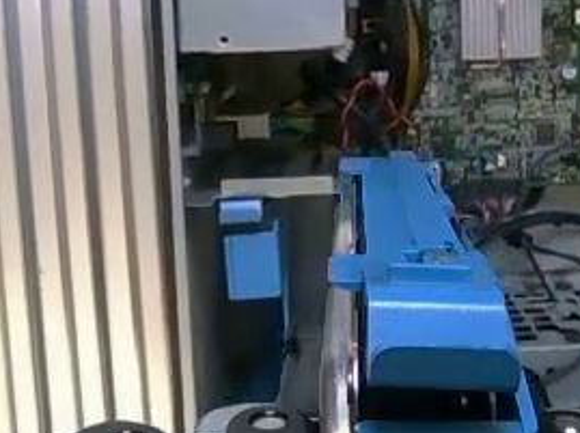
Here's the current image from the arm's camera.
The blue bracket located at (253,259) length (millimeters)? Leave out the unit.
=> 41
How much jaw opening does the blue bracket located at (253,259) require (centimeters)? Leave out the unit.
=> 2.1
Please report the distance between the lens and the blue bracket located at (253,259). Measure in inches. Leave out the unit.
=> 13.5
